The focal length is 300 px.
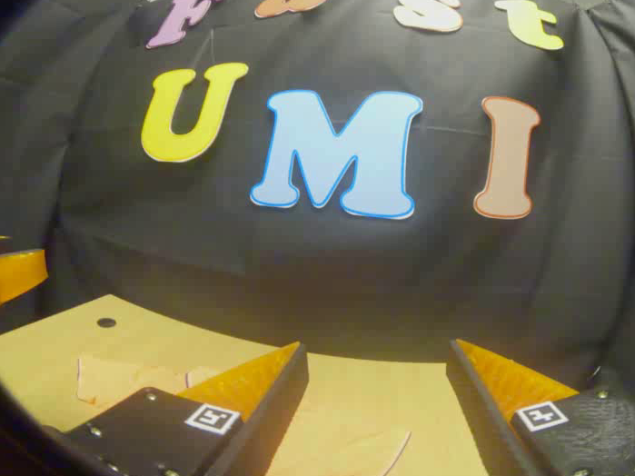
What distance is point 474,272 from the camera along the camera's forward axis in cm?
53.8

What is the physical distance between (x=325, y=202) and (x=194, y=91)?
0.534 meters

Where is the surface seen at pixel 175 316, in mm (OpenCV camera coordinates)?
(-376, 229, 668)

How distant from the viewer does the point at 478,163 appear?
51.8 centimetres

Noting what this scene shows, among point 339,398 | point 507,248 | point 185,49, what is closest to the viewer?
point 339,398

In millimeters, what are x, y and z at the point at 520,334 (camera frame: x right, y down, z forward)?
(446, 265, 514)

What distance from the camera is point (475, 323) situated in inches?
21.37

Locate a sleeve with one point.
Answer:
(358,454)

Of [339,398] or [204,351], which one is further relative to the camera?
[204,351]

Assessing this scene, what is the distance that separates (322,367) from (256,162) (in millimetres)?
512

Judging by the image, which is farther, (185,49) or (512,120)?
(185,49)

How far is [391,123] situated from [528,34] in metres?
0.566

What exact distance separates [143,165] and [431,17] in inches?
35.80

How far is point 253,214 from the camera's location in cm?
62.9

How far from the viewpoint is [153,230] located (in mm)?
674

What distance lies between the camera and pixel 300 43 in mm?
605

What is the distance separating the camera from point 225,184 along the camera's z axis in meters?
0.641

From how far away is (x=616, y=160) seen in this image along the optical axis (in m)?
0.395
